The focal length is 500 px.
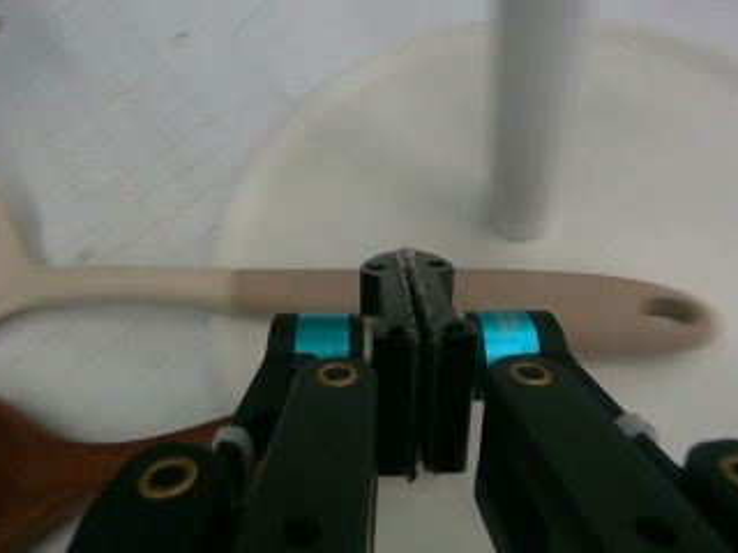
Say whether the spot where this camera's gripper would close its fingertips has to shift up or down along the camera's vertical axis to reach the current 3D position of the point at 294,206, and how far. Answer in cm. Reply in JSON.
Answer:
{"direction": "up", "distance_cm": 3.2}

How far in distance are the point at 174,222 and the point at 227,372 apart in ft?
0.27

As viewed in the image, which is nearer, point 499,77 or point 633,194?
point 499,77

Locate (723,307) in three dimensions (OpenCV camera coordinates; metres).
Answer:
(0.094, 0.008, 0.137)

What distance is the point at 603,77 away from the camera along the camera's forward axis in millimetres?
187

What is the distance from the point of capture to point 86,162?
0.759 ft

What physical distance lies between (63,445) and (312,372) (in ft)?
0.36

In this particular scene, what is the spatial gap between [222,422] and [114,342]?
8.0cm

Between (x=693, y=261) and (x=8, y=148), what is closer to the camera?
(x=693, y=261)

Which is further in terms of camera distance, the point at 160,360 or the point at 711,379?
the point at 160,360

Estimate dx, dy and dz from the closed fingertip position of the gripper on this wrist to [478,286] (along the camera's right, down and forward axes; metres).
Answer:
(0.024, -0.004, 0.021)

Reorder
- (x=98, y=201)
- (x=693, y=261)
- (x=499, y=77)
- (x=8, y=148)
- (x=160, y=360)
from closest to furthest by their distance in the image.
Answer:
1. (x=499, y=77)
2. (x=693, y=261)
3. (x=160, y=360)
4. (x=98, y=201)
5. (x=8, y=148)

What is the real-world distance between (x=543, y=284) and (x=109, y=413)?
0.14 metres

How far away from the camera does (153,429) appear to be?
158 mm

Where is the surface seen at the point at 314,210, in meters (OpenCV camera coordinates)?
(-0.020, -0.023, 0.179)

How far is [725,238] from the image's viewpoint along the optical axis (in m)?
0.15

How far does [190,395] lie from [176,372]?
0.01 m

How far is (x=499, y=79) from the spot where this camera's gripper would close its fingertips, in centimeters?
5.7

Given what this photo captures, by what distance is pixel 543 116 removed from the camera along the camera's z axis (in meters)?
0.12

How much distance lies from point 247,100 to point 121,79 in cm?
8.4

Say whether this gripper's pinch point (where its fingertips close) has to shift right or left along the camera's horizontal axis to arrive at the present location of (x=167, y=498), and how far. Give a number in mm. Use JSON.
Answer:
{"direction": "left", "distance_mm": 25}

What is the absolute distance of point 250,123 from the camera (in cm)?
22.5

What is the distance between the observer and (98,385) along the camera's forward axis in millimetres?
169

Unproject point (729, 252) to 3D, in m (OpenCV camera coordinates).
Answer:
(0.102, -0.007, 0.145)

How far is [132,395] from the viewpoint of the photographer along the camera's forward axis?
165 millimetres

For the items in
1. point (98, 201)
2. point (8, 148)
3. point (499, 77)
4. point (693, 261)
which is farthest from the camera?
point (8, 148)

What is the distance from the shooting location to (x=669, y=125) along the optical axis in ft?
0.56
